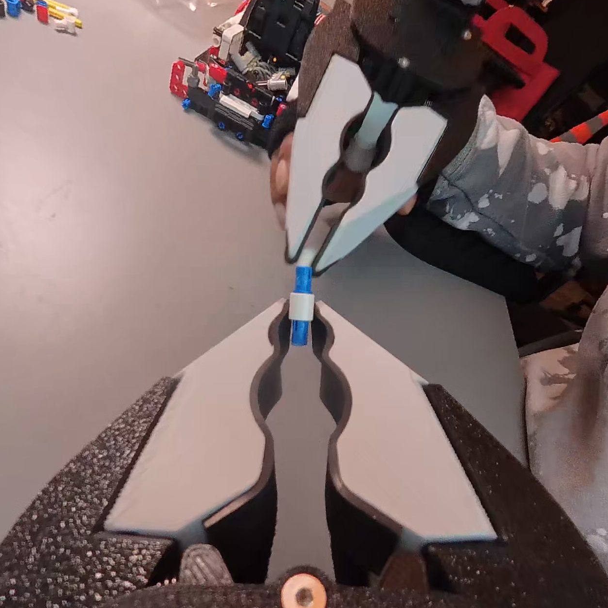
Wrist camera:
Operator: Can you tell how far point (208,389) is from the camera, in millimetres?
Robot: 91 mm.
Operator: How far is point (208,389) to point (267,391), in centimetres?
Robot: 1.8 cm.
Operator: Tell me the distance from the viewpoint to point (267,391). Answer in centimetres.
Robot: 10.3 cm.
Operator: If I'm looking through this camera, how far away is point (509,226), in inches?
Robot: 14.3 in.
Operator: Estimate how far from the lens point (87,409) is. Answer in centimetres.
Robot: 16.0 cm.
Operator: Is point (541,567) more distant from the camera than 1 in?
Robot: Yes.
